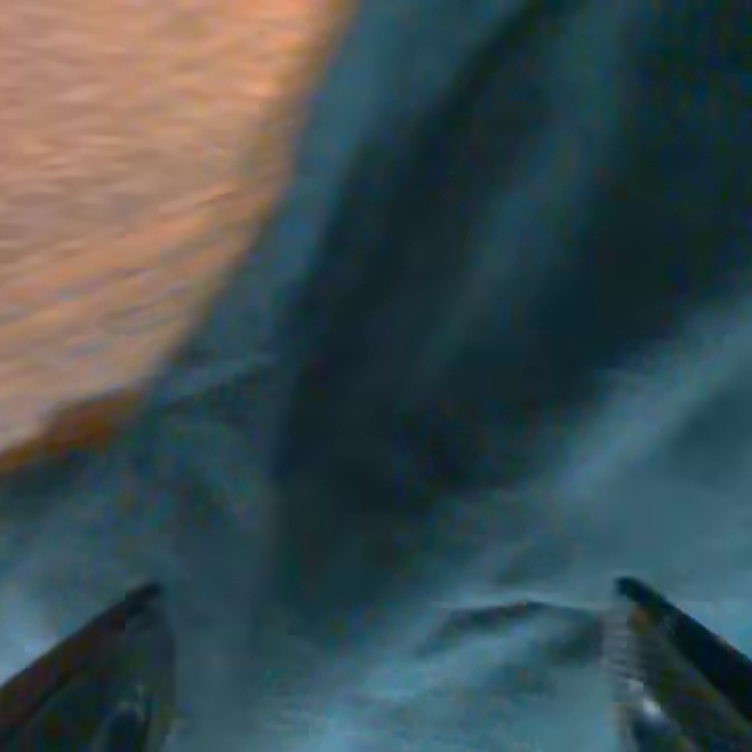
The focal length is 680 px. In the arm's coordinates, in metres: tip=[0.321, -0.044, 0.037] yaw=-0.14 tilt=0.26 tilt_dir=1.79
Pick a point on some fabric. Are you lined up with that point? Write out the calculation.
Fabric: at (631, 326)
Going straight down, the gripper lands at: (408, 504)
Offset right in the picture ≈ 0.040 m
Offset up in the picture ≈ 0.036 m
Picture right, in the arm's axes = (cos(yaw), sin(yaw)) = (cos(-0.14), sin(-0.14)) = (0.990, -0.140)
Picture up, in the arm's axes = (-sin(yaw), cos(yaw)) = (0.140, 0.990)
Move = offset right * picture right + offset up * picture up = 0.040 * (0.990, -0.140) + 0.036 * (0.140, 0.990) = (0.045, 0.030) m
New position = tip + move = (0.321, -0.044) + (0.045, 0.030) = (0.366, -0.014) m
Length of the move = sqrt(0.045^2 + 0.030^2) = 0.054 m
Lined up (within 0.02 m)? 0.054 >= 0.02, so no
